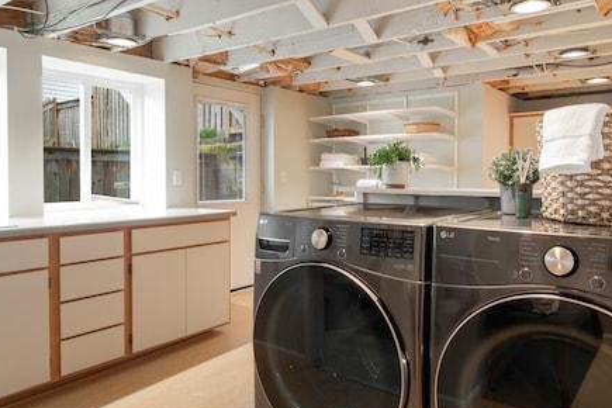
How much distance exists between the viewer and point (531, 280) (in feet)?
3.44

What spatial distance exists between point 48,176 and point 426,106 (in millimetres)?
3596

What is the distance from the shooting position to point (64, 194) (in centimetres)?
359

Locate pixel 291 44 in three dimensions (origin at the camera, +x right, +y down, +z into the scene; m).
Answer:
(-0.10, -1.25, 3.55)

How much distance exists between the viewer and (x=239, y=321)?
3798 mm

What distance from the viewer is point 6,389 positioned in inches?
96.7

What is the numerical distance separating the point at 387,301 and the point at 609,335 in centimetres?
56

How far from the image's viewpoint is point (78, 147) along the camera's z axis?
3.64m

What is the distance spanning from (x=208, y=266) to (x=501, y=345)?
2607 millimetres

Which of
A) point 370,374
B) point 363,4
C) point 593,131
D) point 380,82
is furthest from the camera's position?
point 380,82

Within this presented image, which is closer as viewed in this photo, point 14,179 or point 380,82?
point 14,179

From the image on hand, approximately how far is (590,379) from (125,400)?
7.59 feet

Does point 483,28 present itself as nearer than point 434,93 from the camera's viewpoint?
Yes

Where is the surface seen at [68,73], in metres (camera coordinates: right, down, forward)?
(-1.77, -0.98, 3.57)

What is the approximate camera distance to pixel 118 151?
3.94 meters

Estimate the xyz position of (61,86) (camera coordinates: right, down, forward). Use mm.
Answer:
(-1827, -890, 3593)

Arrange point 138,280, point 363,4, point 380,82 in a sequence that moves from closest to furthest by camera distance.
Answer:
point 363,4 < point 138,280 < point 380,82

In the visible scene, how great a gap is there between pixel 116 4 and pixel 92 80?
51.6 inches

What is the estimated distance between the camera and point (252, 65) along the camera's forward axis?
12.5 feet

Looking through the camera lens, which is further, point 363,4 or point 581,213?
point 363,4

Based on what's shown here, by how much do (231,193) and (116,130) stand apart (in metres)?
1.27

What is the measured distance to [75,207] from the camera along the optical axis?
3588 mm

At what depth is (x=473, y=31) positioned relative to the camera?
2.92m
